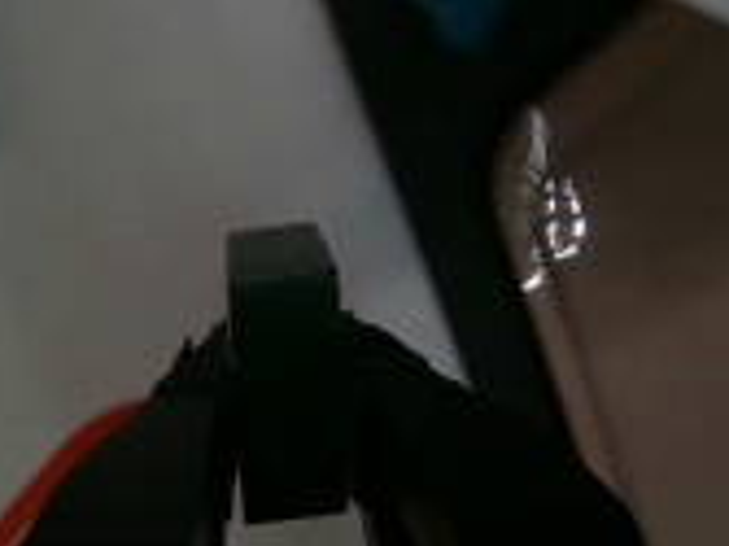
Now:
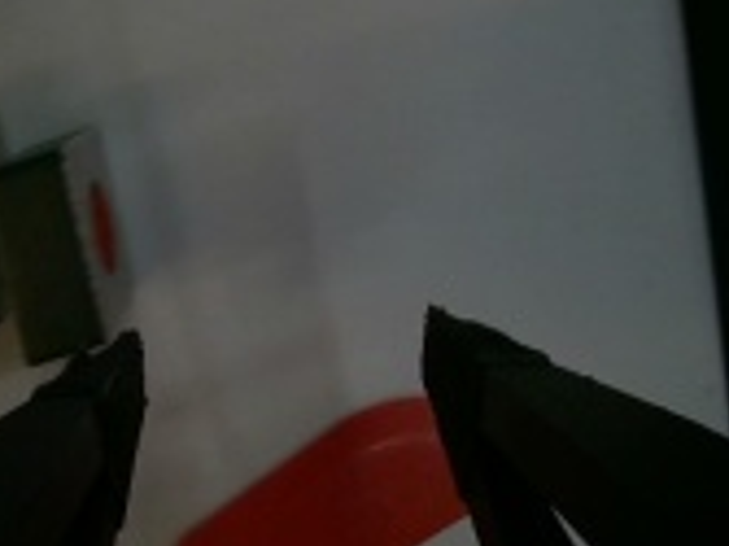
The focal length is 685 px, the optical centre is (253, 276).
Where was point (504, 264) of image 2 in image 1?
[56, 253]
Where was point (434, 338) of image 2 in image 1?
on the gripper
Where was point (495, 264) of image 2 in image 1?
[49, 257]
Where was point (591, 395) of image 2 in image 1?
on the gripper
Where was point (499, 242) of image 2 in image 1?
[46, 237]
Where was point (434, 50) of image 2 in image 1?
out of view
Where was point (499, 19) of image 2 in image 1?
out of view
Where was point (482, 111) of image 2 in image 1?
out of view
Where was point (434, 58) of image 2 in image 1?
out of view
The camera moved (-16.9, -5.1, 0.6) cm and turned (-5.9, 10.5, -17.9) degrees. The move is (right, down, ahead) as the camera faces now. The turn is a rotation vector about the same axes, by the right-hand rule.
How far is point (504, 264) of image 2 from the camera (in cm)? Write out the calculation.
In image 1: (56, 253)
Lens distortion: small
Corrected for the turn = (56, 253) rotated by (5.9, -10.5, 17.9) degrees = (-61, 93)
Parallax in x = -61 − 504 = -565 px
Pixels from centre = -61 − 253 = -314 px
Depth = (focal length × move right − pixels from centre × move ahead) ÷ parallax = (685 × (-16.9) − (-314) × 0.6) ÷ (-565) = (-11576.5 − (-188.4)) ÷ (-565) = -11388.1 ÷ (-565) = 20.2 cm
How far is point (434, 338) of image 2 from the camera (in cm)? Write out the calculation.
In image 1: it moves with the camera, so can't triangulate
Depth ≈ 13.9 cm
